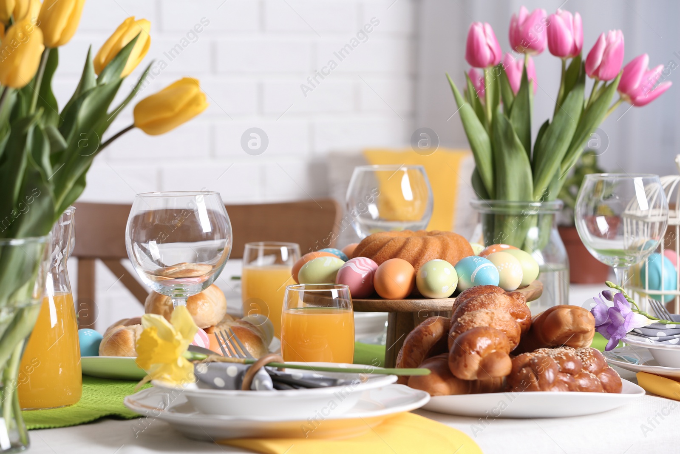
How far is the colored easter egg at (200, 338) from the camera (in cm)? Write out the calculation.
Opposite edges: (201, 328), (194, 345)
Actual size ≈ 2.0 cm
Size in the image = √((201 - 194)² + (345 - 328)²) = 18 px
Focal length ≈ 1570 px
Distance = focal length × actual size / size in the image = 1570 × 2.0 / 18 = 174.4 cm
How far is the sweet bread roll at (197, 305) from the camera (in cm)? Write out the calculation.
Opposite edges: (145, 312), (226, 304)
Actual size ≈ 9.2 cm
Size in the image = √((226 - 145)² + (312 - 304)²) = 81 px
Distance = focal length × actual size / size in the image = 1570 × 9.2 / 81 = 178.3 cm
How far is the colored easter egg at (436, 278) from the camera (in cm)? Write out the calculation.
Opposite edges: (415, 278), (458, 278)
Actual size ≈ 4.4 cm
Size in the image = 458 - 415 = 43 px
Distance = focal length × actual size / size in the image = 1570 × 4.4 / 43 = 160.7 cm
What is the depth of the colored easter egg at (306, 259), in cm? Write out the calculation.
Opposite edges: (293, 279), (333, 254)
Actual size ≈ 5.3 cm
Size in the image = √((333 - 293)² + (279 - 254)²) = 47 px
Distance = focal length × actual size / size in the image = 1570 × 5.3 / 47 = 177.0 cm
